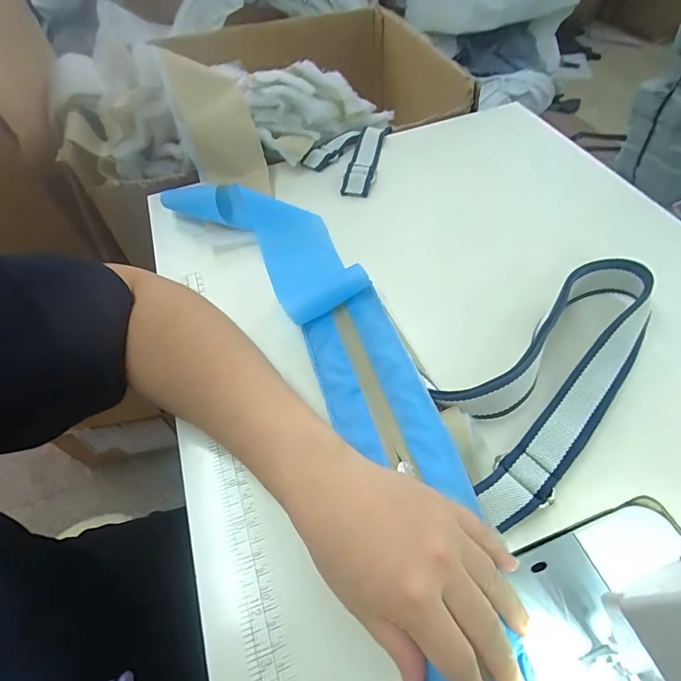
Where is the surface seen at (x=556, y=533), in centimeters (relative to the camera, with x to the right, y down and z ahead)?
(13.9, 12.3, 26.4)

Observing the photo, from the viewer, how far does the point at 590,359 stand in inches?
12.63

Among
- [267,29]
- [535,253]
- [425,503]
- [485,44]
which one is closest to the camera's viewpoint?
[425,503]

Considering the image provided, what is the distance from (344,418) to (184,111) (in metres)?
0.434

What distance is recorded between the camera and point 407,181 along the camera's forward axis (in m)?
0.519

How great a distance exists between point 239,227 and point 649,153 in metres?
1.653

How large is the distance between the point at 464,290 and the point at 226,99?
1.203 ft

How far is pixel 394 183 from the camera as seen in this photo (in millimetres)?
512

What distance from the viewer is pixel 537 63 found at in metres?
1.849

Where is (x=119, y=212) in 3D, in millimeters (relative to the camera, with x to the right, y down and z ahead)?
(-307, -177, 572)

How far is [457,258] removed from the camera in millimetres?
514

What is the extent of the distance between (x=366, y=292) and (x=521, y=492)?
0.189 meters

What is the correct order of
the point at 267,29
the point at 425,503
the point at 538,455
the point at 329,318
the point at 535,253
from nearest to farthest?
the point at 425,503 → the point at 538,455 → the point at 329,318 → the point at 535,253 → the point at 267,29

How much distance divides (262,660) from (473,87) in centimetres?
66.0

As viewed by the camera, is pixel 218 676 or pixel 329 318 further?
pixel 329 318

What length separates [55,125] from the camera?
0.620 m

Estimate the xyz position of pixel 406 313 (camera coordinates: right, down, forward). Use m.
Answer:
(0.085, -0.035, 0.529)

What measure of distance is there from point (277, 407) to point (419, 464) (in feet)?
0.325

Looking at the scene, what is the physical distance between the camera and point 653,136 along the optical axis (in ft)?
4.646

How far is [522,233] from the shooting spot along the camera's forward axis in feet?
1.637

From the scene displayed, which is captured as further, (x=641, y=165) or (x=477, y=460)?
(x=641, y=165)

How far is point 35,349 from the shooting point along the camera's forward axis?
0.885 feet
